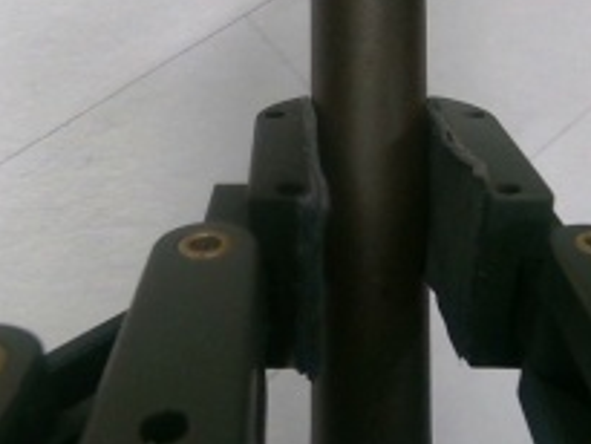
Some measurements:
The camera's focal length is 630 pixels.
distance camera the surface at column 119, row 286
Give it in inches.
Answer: 6.8 inches
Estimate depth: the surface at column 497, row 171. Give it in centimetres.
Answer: 8.7 centimetres
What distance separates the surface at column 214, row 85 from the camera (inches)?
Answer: 7.6 inches
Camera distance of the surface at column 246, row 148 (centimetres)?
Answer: 18.6 centimetres
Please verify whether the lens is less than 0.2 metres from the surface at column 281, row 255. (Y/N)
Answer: Y
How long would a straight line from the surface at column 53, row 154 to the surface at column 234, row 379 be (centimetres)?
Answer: 14.2 centimetres
